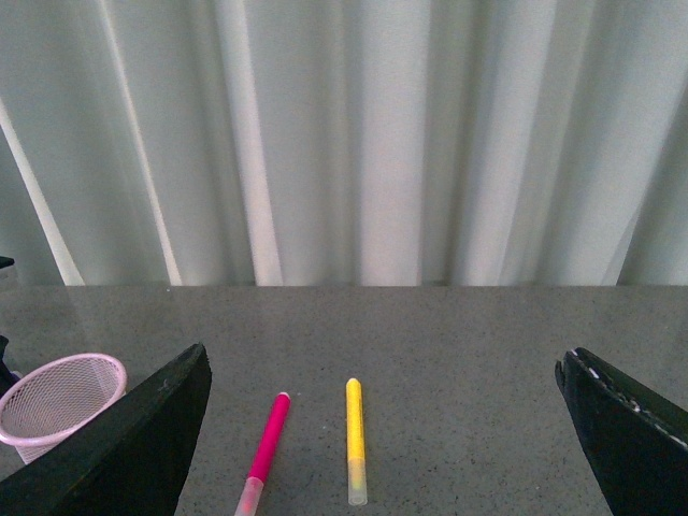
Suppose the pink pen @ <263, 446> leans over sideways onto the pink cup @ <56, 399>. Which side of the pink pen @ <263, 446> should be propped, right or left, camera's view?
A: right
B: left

B: left

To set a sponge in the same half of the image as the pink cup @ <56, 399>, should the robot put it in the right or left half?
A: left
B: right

A: left

